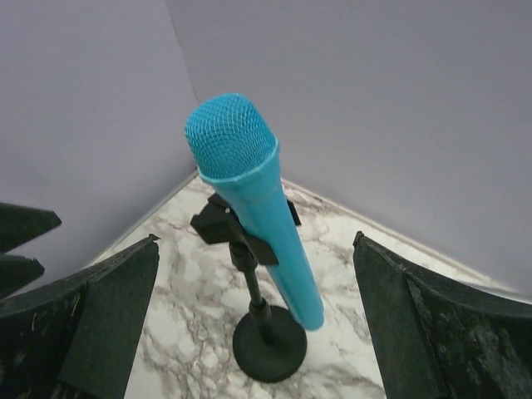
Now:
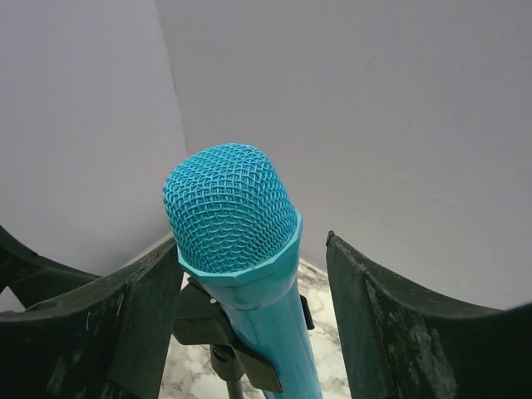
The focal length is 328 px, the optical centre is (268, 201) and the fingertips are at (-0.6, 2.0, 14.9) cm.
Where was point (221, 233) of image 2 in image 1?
[224, 153]
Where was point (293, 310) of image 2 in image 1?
[281, 206]
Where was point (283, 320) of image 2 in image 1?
[274, 212]
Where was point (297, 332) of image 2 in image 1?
[283, 223]
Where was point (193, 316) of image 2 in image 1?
[214, 221]
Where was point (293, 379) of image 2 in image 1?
[287, 256]
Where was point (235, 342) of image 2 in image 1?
[243, 235]
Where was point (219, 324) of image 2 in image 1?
[232, 225]
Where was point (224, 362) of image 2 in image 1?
[240, 257]
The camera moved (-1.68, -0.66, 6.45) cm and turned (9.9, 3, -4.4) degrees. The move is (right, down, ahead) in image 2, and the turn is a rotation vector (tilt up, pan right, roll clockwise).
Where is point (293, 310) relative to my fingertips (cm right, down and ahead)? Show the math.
Match in image 1: (281, 206)
Lens distortion: small
Corrected for the turn = (281, 206) rotated by (-9.9, -3, 4.4) degrees = (261, 264)
Disparity in y = 264 - 310 = -46 px
Pixels from centre = 264 - 201 = 63 px
Depth = (focal length * move down - pixels from centre * move ahead) / disparity = (328 * (-0.66) - 63 * 6.45) / (-46) = (-216.48 - 406.35) / (-46) = -622.83 / (-46) = 13.5 cm
Right of the camera = (x - centre x) * depth / focal length = (293 - 268) * 13.5 / 328 = 1.0 cm
Down from the camera = (y - centre y) * depth / focal length = (310 - 201) * 13.5 / 328 = 4.5 cm
Offset = (right, down, depth) - fingertips = (1.0, 4.5, 13.5) - (-0.6, 2.0, 14.9) = (1.6, 2.5, -1.4) cm
If I closed now, would that point be between the fingertips? maybe
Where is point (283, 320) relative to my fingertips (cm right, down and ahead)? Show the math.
Match in image 1: (274, 212)
Lens distortion: small
Corrected for the turn = (274, 212) rotated by (-9.9, -3, 4.4) degrees = (254, 269)
Disparity in y = 269 - 320 = -51 px
Pixels from centre = 269 - 201 = 68 px
Depth = (focal length * move down - pixels from centre * move ahead) / disparity = (328 * (-0.66) - 68 * 6.45) / (-51) = (-216.48 - 438.6) / (-51) = -655.08 / (-51) = 12.8 cm
Right of the camera = (x - centre x) * depth / focal length = (283 - 268) * 12.8 / 328 = 0.6 cm
Down from the camera = (y - centre y) * depth / focal length = (320 - 201) * 12.8 / 328 = 4.6 cm
Offset = (right, down, depth) - fingertips = (0.6, 4.6, 12.8) - (-0.6, 2.0, 14.9) = (1.2, 2.6, -2.1) cm
If I closed now, would that point be between the fingertips? maybe
